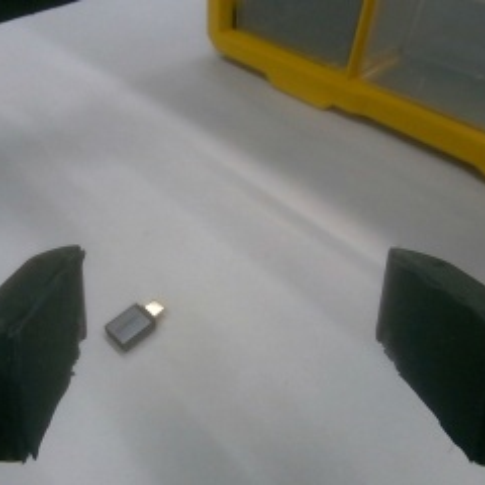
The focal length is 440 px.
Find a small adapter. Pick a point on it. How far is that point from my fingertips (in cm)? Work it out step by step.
Where the fingertips would meet: pixel (226, 267), depth ≈ 11.2 cm
Small adapter: pixel (130, 328), depth ≈ 19.3 cm
Forward = object depth - fingertip depth = 19.3 - 11.2 = 8.1 cm
Right of the fingertips ≈ -3.6 cm
Down from the fingertips ≈ 3.1 cm
Straight-line distance = √(forward² + right² + down²) = √(8.1² + (-3.6)² + 3.1²) = 9.4 cm
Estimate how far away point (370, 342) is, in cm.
19.3
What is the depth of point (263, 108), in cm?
32.5
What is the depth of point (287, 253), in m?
0.229
